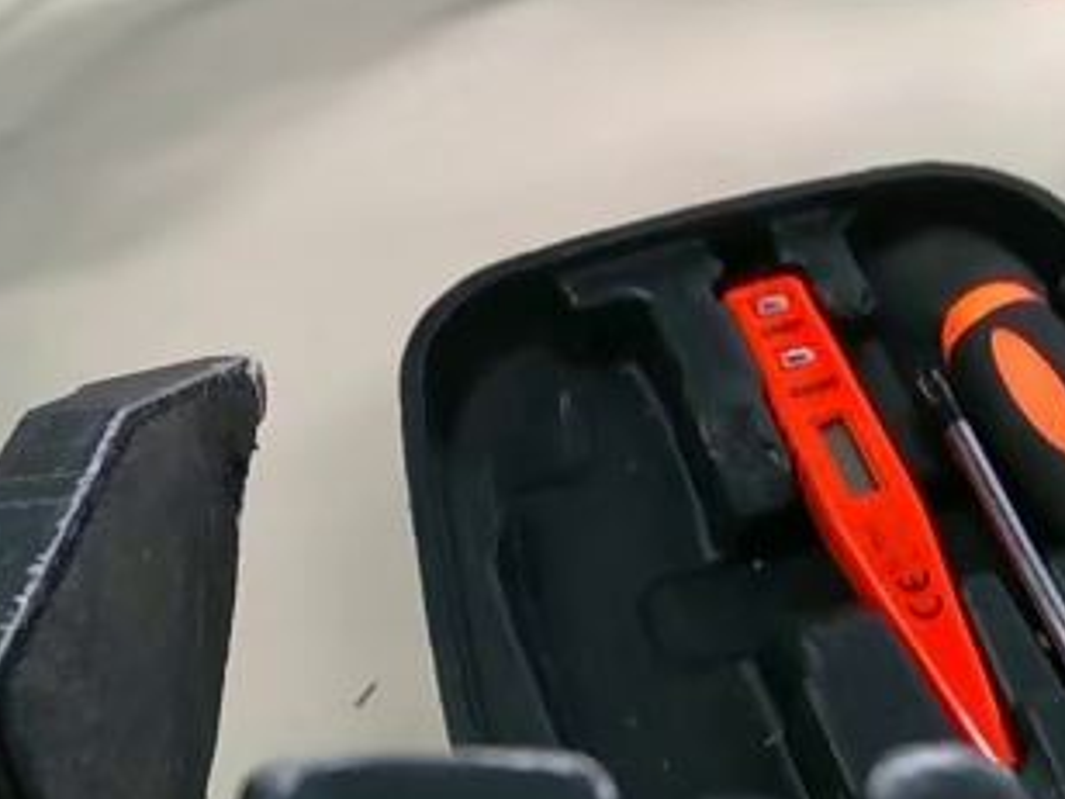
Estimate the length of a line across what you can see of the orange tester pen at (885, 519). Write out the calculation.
Actual size ≈ 1.9 cm
Edges: (831, 548), (926, 498)
Size in pixels = √((926 - 831)² + (548 - 498)²) = 107 px
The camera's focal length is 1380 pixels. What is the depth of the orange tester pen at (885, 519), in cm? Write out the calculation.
Distance = focal length × actual size / size in pixels = 1380 × 1.9 / 107 = 24.5 cm
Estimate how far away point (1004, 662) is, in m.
0.219
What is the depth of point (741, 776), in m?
0.222
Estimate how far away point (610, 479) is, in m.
0.260
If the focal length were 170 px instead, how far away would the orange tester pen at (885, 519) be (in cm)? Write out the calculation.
Distance = focal length × actual size / size in pixels = 170 × 1.9 / 107 = 3.0 cm
